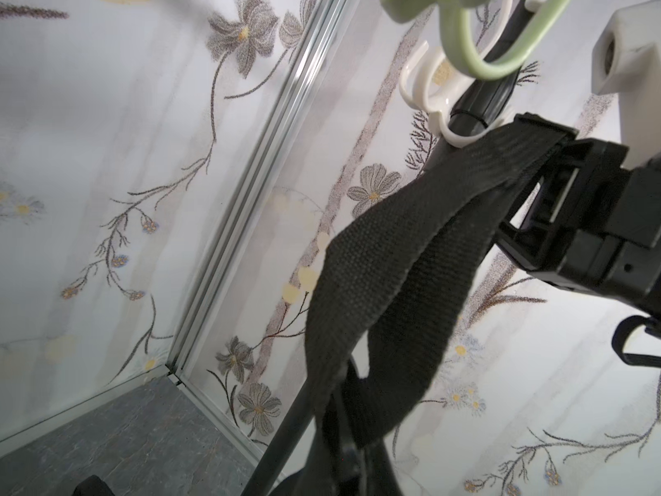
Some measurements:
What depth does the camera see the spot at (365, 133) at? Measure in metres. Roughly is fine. About 0.46 metres
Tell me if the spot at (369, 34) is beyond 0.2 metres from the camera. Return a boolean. True
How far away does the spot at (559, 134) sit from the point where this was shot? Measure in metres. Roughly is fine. About 0.12 metres
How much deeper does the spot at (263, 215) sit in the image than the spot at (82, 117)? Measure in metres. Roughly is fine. About 0.23 metres
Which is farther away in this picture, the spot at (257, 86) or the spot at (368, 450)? The spot at (257, 86)
